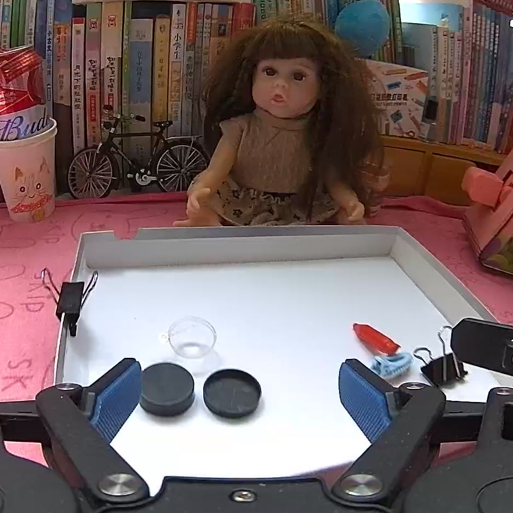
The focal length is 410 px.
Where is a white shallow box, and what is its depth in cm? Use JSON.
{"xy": [284, 295], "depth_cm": 32.9}
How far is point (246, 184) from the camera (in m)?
0.429
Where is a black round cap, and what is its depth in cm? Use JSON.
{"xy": [167, 385], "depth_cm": 22.3}
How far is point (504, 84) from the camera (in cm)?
52.7
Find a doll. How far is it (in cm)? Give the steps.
Position in the image: (293, 135)
Edges: (205, 114), (382, 154)
Size in the image = √((382 − 205)² + (154 − 114)²) = 181 px
True size ≈ 19.1 cm
Distance from the camera = focal length × true size / size in the image = 410 × 19.1 / 181 = 43.3 cm
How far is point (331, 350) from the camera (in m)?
0.280
